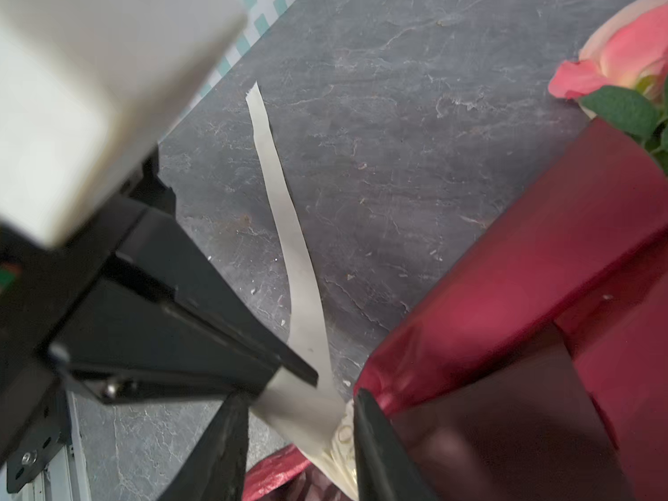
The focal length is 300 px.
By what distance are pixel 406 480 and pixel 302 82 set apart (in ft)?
1.313

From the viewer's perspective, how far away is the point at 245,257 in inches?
11.28

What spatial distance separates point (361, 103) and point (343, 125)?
3.0 cm

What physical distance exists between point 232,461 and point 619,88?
10.54 inches

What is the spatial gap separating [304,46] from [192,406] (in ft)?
1.416

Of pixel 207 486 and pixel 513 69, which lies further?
pixel 513 69

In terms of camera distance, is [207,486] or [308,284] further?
[308,284]

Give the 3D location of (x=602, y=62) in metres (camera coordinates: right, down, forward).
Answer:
(0.178, -0.119, 0.219)

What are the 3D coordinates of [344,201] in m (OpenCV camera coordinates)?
(0.008, -0.042, 0.275)

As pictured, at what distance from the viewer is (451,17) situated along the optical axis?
328mm

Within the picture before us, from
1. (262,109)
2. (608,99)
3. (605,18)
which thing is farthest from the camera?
(262,109)

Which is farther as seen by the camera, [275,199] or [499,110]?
[275,199]

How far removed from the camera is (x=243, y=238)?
0.979 ft

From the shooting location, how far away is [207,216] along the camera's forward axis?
33.2 centimetres

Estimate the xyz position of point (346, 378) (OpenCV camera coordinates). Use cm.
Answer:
(0.7, 8.1, 21.0)

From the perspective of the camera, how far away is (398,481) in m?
0.064

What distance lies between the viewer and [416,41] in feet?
1.089

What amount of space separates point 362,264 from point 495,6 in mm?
286

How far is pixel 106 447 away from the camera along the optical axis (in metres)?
0.250

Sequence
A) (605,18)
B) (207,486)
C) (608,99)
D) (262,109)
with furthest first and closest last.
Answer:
(262,109)
(605,18)
(608,99)
(207,486)

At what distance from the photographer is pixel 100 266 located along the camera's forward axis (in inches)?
3.32

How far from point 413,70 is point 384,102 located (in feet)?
0.146

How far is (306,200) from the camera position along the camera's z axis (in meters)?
0.290
